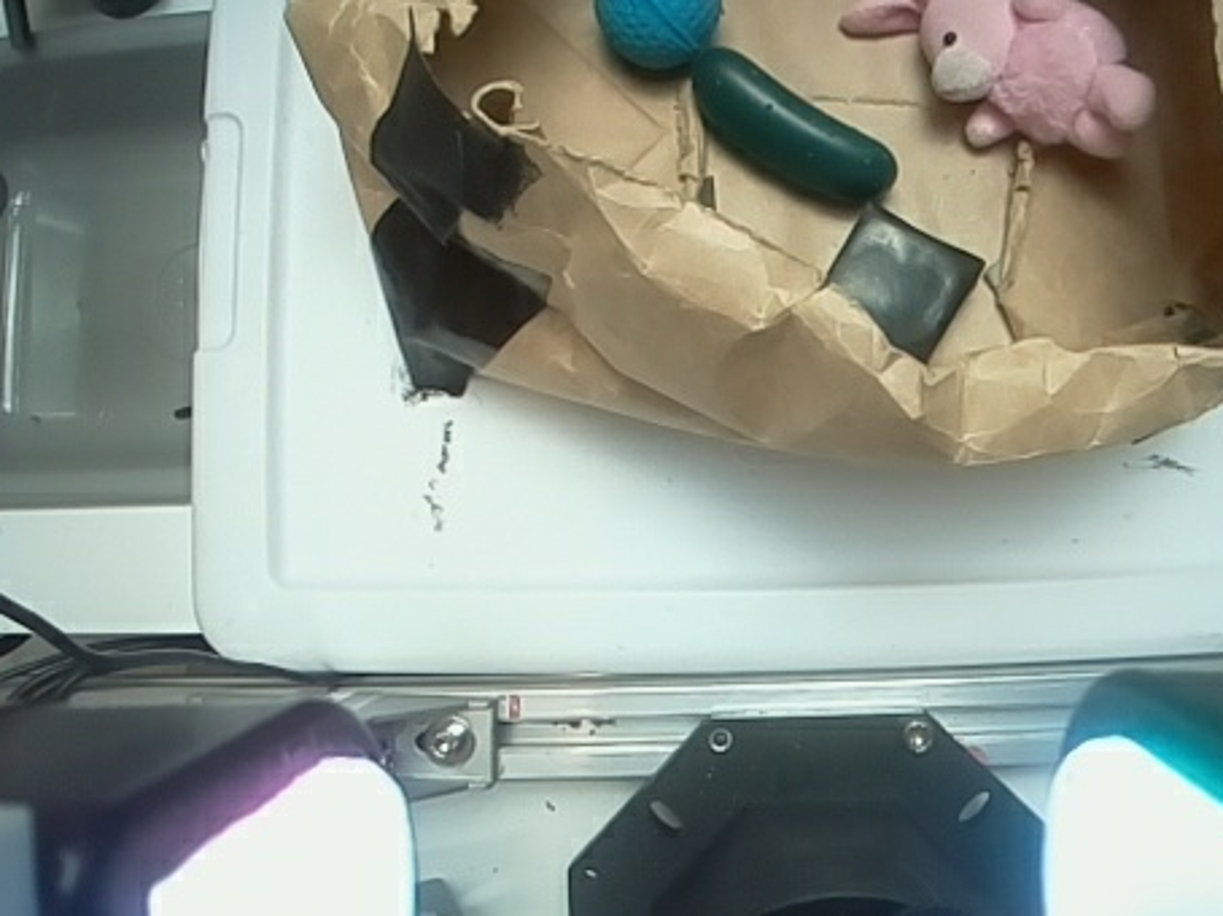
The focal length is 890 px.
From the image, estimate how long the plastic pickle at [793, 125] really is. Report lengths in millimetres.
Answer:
73 mm
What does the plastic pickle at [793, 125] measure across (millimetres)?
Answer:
26 mm
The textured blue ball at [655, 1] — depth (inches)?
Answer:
10.4 in
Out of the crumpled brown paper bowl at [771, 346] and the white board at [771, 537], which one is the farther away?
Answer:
The white board
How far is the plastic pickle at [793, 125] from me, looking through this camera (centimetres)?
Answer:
27.7 cm
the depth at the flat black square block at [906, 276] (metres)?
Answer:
0.275 m
